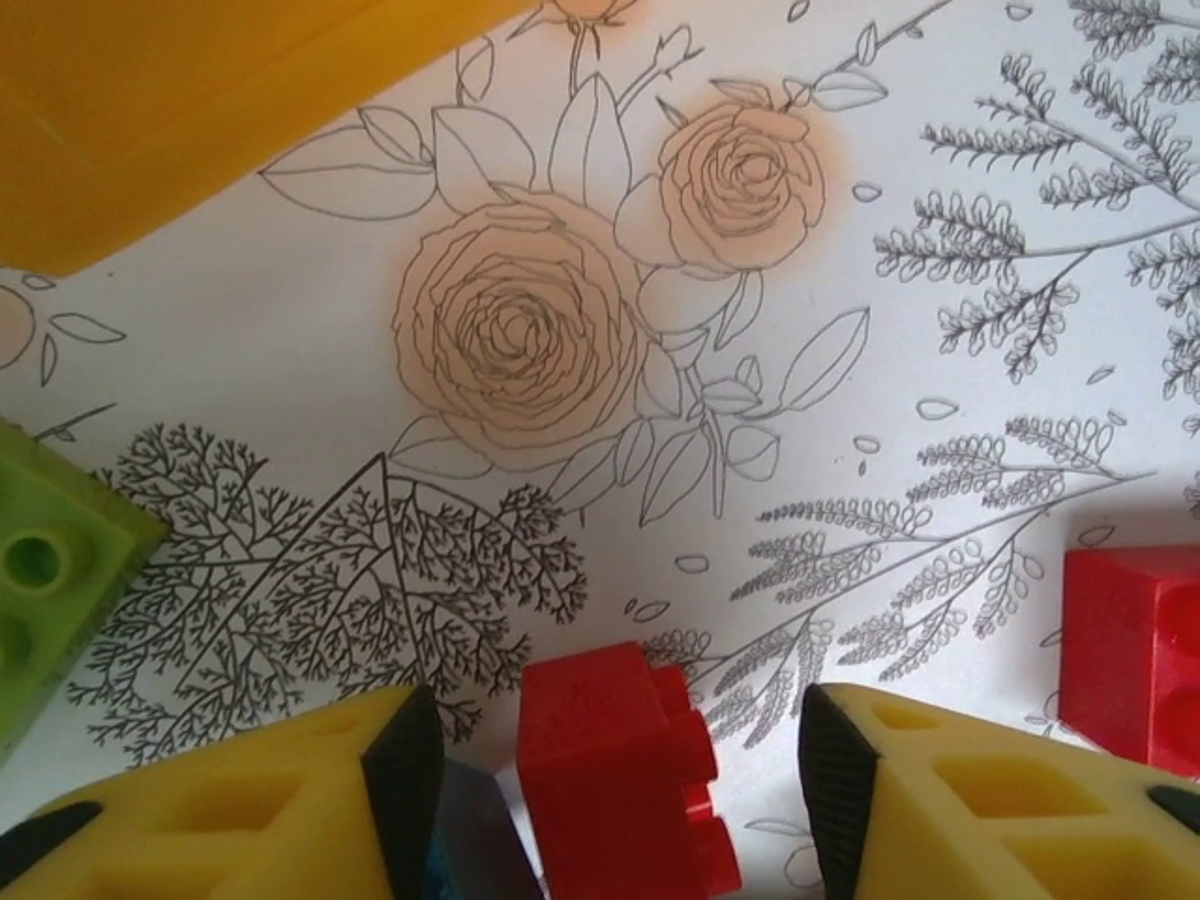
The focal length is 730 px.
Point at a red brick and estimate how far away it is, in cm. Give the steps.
Position in the image: (615, 750)
Opposite edges: (524, 799), (715, 761)
Apparent size = √((715 - 524)² + (799 - 761)²) = 195 px
True size ≈ 2.5 cm
Distance from the camera = focal length × true size / apparent size = 730 × 2.5 / 195 = 9.4 cm
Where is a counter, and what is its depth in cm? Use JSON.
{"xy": [975, 375], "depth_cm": 12.0}
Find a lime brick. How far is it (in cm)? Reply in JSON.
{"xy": [47, 563], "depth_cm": 10.0}
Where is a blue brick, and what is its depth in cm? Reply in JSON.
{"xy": [473, 827], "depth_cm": 10.3}
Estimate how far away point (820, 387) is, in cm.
11.8
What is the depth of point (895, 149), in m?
0.116
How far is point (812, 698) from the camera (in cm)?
8.9
